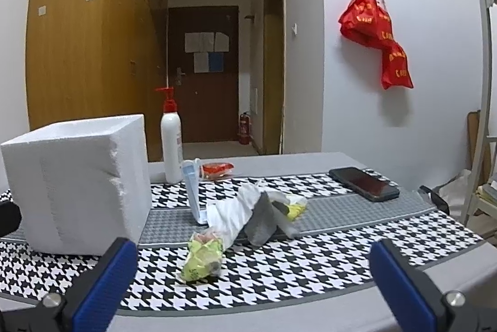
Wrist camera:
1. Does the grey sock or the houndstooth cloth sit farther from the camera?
The grey sock.
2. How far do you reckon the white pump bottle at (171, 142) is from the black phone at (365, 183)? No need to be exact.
40 centimetres.
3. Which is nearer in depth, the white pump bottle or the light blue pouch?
The light blue pouch.
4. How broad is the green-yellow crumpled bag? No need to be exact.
4 centimetres.
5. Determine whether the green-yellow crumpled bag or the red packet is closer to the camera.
The green-yellow crumpled bag.
